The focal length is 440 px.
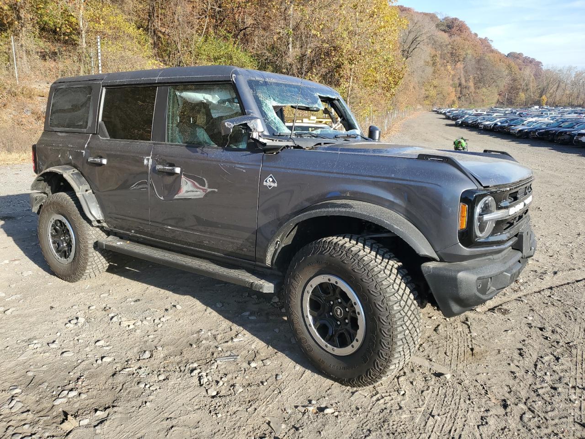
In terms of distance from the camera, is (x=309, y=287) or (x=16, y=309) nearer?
(x=309, y=287)

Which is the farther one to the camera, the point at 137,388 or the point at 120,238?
the point at 120,238

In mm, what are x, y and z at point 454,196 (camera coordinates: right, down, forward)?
(974, -136, 2666)

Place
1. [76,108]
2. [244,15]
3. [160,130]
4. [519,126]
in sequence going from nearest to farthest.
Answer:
[160,130] → [76,108] → [244,15] → [519,126]

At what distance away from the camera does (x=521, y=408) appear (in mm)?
2779

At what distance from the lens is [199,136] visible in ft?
12.4

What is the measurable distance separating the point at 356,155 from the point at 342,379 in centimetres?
155

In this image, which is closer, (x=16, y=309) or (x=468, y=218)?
(x=468, y=218)

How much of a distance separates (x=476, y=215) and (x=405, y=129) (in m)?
38.5

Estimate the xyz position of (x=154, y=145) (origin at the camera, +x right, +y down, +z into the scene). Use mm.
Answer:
(-1243, -666, 4012)

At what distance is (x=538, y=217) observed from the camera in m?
7.80

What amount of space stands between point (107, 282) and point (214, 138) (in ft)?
7.38

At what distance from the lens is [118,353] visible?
3426mm

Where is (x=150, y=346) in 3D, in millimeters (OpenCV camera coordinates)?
(-1134, 1010, 3543)

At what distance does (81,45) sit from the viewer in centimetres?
1953

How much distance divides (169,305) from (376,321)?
2.28 m

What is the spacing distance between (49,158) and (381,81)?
21099 millimetres

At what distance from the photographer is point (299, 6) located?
19.3 m

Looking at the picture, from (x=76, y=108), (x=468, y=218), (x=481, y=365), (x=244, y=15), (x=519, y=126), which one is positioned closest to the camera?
(x=468, y=218)

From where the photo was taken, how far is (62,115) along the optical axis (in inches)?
196

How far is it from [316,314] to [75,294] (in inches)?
108

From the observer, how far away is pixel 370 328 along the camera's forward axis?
9.36ft

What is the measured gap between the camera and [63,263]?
4820 mm
